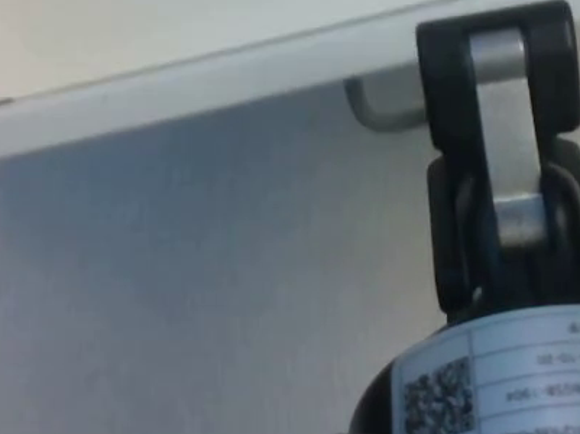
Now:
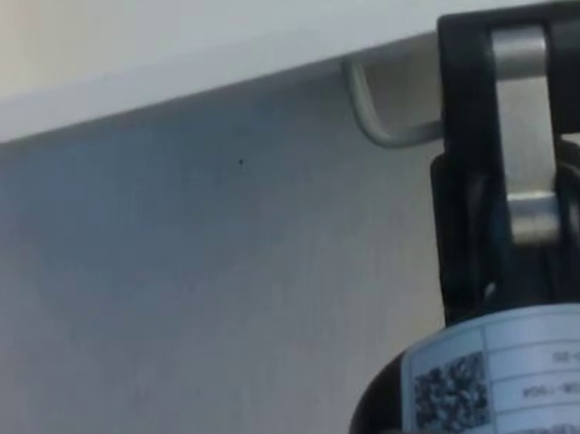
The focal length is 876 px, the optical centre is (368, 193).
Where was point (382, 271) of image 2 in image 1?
[378, 184]
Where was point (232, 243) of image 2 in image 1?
[216, 155]
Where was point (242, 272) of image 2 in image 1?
[227, 186]
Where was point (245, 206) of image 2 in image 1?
[229, 114]
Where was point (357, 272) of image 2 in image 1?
[352, 186]
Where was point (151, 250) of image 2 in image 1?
[129, 162]
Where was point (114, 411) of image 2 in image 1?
[94, 332]
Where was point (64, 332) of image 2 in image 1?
[38, 248]
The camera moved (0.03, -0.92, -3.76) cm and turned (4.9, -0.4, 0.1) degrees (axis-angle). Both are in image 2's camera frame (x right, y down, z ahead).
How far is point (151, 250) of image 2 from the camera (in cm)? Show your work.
Match in image 1: (129, 162)
Lens distortion: small
Without the rotation = (129, 162) rotated by (-4.9, 0.4, -0.1) degrees = (135, 237)
Parallax in x = 135 - 151 = -16 px
Pixels from centre = 135 - 368 = -233 px
Depth = (focal length · move right - pixels from centre · move ahead) / parallax = (876 · 0.03 - (-233) · (-3.76)) / (-16) = (26.28 - 876.08) / (-16) = -849.8 / (-16) = 53.1 cm
